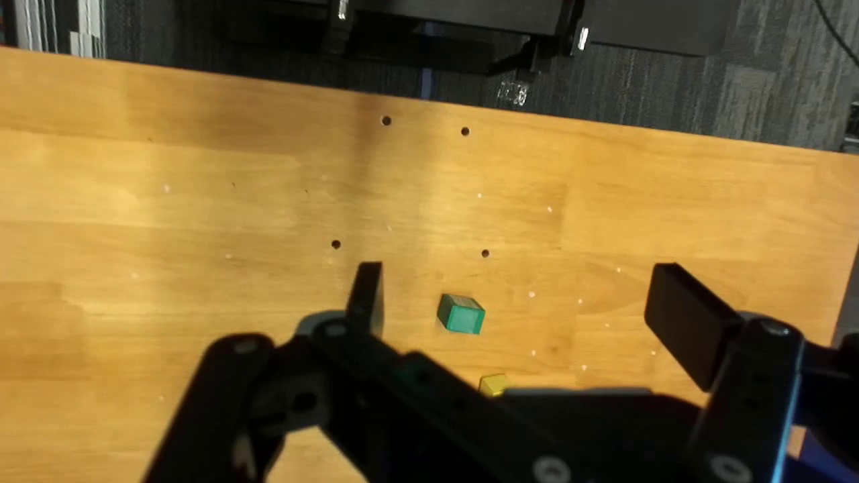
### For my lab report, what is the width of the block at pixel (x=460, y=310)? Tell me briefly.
The real-world width of the block at pixel (x=460, y=310) is close to 5.0 centimetres.

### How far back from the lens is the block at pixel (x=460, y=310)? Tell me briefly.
In this image, the depth of the block at pixel (x=460, y=310) is roughly 51.9 centimetres.

